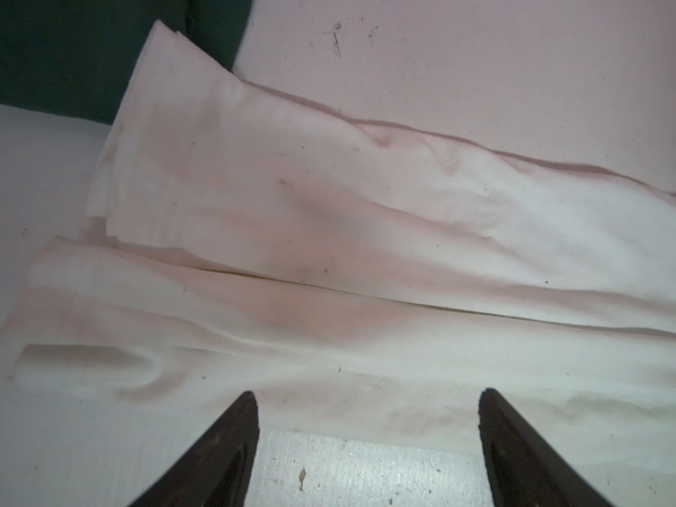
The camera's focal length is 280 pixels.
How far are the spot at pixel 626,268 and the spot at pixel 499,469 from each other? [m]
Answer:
Best guess: 0.220 m.
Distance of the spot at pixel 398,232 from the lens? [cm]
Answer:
The spot at pixel 398,232 sits about 18.5 cm away.
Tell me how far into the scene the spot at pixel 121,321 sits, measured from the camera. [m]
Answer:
About 0.148 m.
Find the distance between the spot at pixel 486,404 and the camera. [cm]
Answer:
The depth is 8.7 cm.
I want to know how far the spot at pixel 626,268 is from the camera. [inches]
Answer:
Depth: 7.9 in.
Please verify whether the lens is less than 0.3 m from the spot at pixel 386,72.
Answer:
yes
